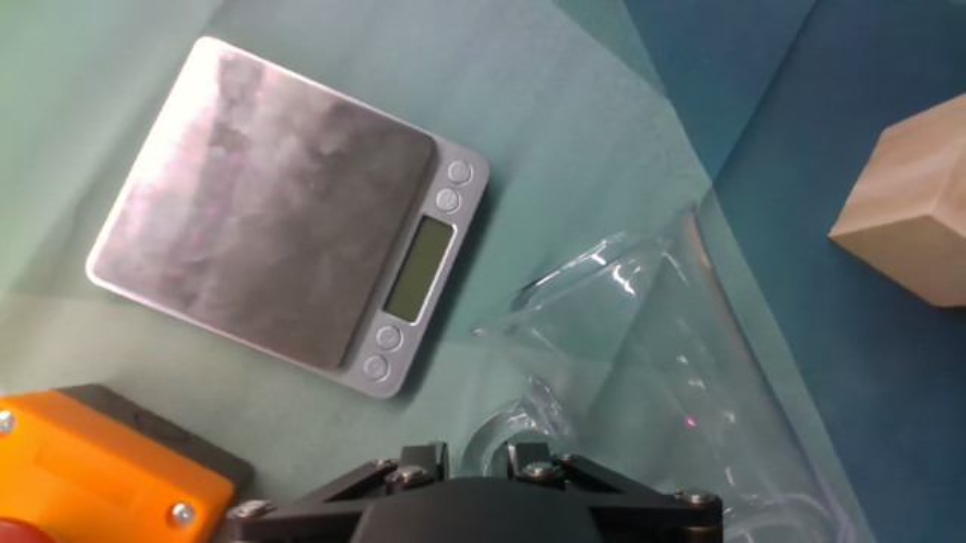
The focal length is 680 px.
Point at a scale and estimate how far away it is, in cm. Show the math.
Pixel: (283, 234)
Opposite edges: (139, 154), (443, 284)
Size in the image = √((443 - 139)² + (284 - 154)²) = 331 px
Actual size ≈ 12.4 cm
Depth = focal length × actual size / size in the image = 680 × 12.4 / 331 = 25.5 cm
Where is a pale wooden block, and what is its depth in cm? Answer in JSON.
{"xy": [900, 227], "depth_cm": 26.1}
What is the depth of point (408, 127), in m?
0.270
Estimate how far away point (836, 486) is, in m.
0.288
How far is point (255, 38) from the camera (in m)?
0.282
